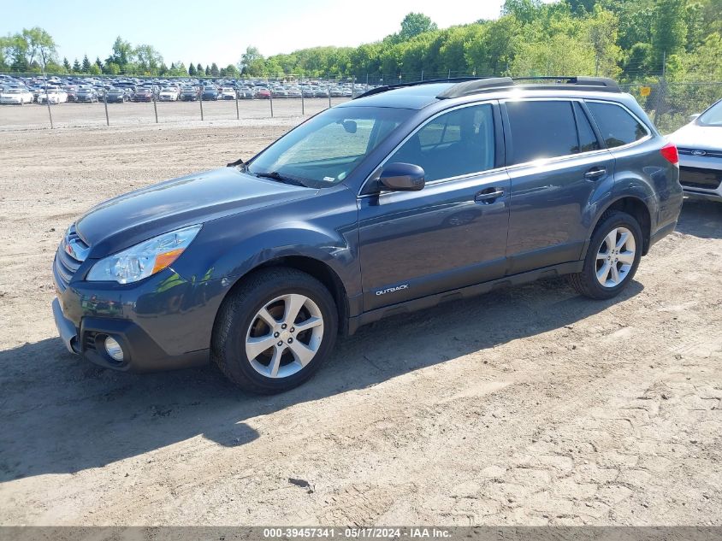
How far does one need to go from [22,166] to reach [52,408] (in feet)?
40.6

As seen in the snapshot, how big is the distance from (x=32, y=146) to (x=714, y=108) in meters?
17.8

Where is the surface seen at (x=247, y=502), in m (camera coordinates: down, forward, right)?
(1.13, 3.10, -0.55)

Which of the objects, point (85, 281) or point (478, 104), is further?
point (478, 104)

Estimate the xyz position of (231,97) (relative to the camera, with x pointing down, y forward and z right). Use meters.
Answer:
(-17.46, 63.70, -13.03)

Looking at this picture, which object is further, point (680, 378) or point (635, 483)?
point (680, 378)

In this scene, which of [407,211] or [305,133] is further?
[305,133]

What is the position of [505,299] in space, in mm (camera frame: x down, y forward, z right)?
(271, 5905, 1352)

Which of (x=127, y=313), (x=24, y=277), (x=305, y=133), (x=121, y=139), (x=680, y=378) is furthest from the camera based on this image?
(x=121, y=139)

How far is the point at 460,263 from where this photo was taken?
4.77 metres

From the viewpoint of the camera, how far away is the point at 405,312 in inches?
182

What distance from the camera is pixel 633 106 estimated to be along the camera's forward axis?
19.8ft

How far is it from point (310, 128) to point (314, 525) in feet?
11.3

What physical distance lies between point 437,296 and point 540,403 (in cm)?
113

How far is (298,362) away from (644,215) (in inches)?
146

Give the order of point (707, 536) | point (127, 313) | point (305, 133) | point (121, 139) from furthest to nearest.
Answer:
point (121, 139), point (305, 133), point (127, 313), point (707, 536)

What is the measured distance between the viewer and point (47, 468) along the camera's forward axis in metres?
3.38

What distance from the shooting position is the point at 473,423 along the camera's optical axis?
12.5 feet

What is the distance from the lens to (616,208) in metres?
5.78

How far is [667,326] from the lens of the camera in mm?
5307

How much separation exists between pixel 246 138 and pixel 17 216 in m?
12.4

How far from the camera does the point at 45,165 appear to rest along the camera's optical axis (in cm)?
1463

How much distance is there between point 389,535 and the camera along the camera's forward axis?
286cm
